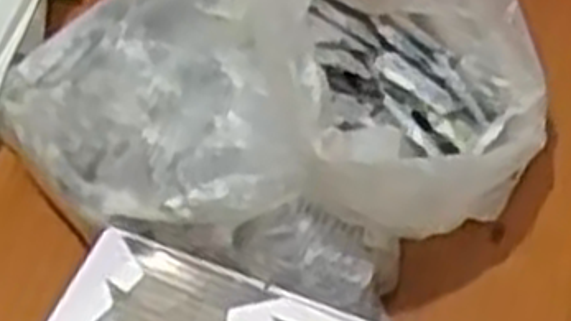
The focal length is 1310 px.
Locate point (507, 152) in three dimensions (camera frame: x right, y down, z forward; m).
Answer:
(0.095, -0.004, 0.553)

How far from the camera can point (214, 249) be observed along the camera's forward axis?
53.4 centimetres

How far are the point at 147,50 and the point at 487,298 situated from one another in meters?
0.18

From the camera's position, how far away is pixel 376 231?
0.53 metres

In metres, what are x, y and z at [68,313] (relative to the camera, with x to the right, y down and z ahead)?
(-0.074, 0.053, 0.453)

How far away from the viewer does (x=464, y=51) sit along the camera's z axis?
1.936ft

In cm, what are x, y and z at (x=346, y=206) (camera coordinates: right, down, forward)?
(2.4, 1.8, 51.9)

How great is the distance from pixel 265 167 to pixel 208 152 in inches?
0.96

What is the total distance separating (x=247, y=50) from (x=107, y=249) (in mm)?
118

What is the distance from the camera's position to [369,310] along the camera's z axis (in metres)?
0.54

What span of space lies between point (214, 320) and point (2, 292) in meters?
0.16

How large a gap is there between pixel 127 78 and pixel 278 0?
77mm

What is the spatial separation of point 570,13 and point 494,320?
0.549 ft

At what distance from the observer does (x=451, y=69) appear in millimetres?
591

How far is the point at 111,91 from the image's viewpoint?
21.38 inches

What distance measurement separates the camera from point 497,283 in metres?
0.57

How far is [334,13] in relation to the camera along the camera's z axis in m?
0.59

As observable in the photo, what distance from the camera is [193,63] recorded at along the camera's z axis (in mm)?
545
